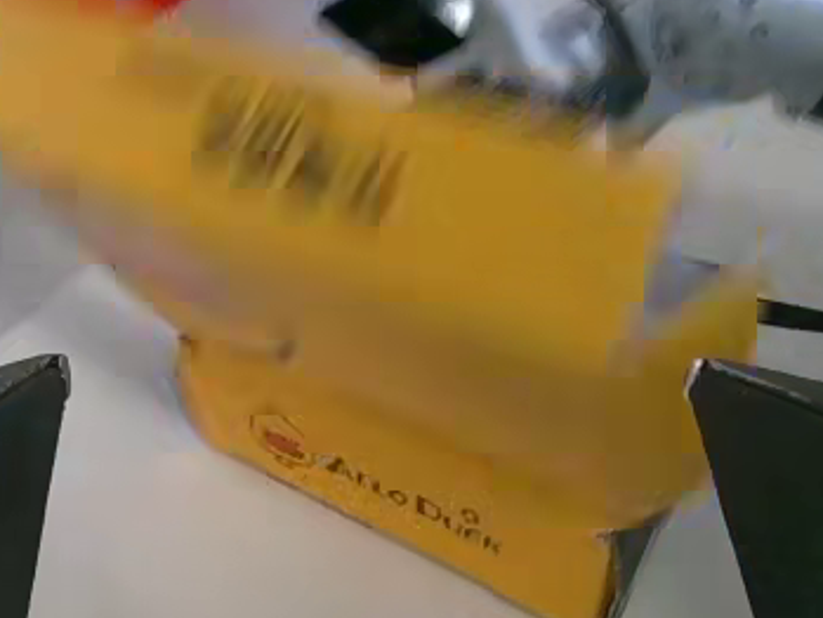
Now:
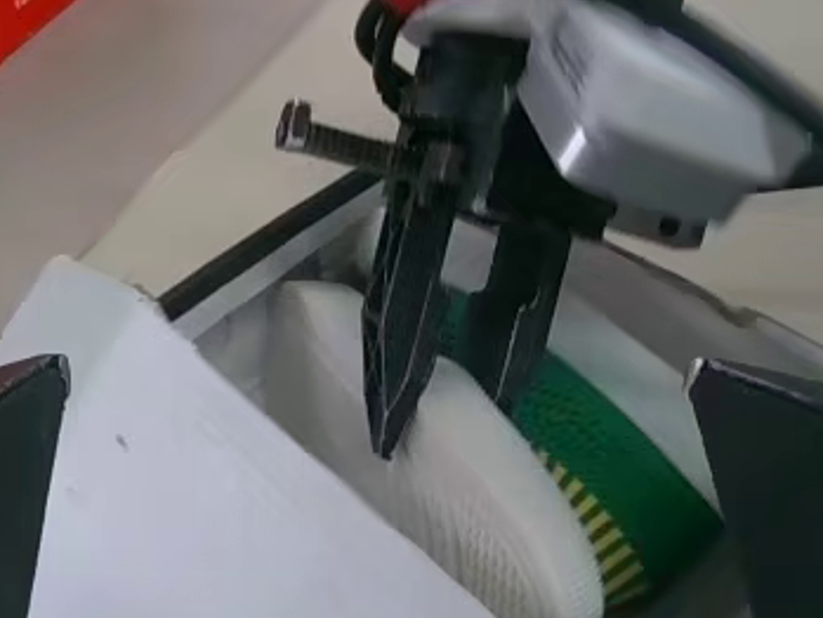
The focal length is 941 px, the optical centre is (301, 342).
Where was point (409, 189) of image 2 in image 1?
moved
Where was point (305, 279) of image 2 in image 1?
moved
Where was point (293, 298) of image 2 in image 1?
moved
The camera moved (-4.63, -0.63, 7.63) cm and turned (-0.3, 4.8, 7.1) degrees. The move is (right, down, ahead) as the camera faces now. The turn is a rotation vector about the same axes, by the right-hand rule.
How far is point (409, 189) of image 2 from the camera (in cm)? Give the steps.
In image 1: it moved, so can't triangulate
Estimated depth ≈ 22.4 cm
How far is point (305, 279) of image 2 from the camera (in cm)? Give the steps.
In image 1: it moved, so can't triangulate
Estimated depth ≈ 28.7 cm
